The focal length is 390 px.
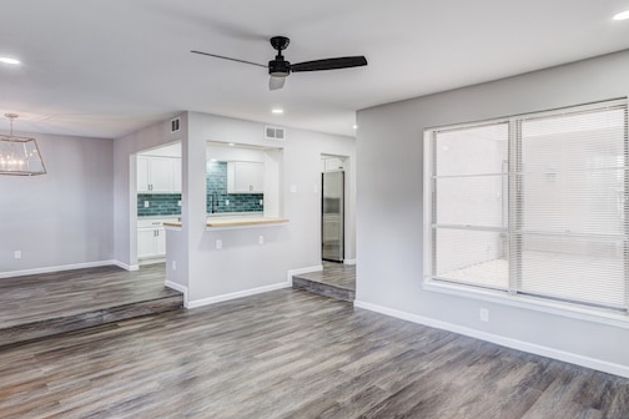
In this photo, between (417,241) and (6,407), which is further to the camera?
(417,241)

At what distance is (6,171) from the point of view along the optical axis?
5269 mm

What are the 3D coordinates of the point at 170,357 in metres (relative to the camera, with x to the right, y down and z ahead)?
(-1.31, 1.34, 3.53)

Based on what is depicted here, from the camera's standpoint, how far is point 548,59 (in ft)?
10.5

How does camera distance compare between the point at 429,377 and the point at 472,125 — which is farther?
the point at 472,125

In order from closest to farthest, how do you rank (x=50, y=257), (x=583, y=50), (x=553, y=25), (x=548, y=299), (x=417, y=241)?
(x=553, y=25)
(x=583, y=50)
(x=548, y=299)
(x=417, y=241)
(x=50, y=257)

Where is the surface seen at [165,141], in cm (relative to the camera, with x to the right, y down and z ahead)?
(-219, -100, 560)

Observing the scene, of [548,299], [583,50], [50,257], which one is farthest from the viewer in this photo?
[50,257]

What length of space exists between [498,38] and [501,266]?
219cm

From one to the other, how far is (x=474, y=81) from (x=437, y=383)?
2.75 m

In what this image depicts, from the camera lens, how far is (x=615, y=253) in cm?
324

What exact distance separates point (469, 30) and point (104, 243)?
701 cm

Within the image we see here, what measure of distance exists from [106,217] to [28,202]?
49.4 inches

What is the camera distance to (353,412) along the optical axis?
2669mm

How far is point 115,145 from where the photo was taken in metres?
7.20

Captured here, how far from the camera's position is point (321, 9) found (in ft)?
7.53

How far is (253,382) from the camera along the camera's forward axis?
308 centimetres

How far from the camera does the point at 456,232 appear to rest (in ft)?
13.9

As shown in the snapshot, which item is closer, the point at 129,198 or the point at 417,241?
the point at 417,241

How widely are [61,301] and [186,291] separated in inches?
58.1

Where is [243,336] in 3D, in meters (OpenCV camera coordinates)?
(-0.74, 1.32, 4.07)

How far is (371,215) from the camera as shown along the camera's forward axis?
4.90 meters

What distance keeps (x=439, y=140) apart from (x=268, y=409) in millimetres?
3204
